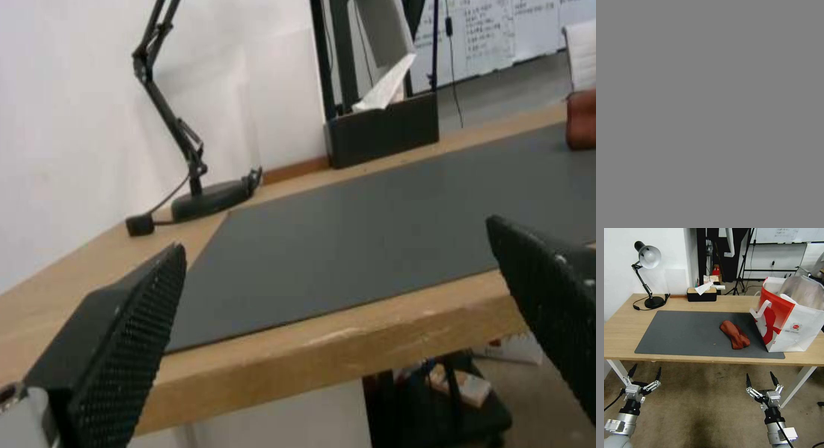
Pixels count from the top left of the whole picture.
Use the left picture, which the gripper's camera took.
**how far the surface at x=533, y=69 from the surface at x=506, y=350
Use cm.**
172.9 cm

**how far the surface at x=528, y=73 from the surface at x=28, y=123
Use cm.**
275.7 cm

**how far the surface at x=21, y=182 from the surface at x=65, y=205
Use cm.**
10.4 cm

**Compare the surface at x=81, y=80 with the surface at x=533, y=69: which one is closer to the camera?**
the surface at x=81, y=80

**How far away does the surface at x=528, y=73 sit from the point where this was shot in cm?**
240.4 cm

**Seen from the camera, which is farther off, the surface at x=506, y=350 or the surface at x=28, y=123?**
the surface at x=506, y=350

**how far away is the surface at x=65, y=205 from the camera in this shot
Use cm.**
89.0 cm

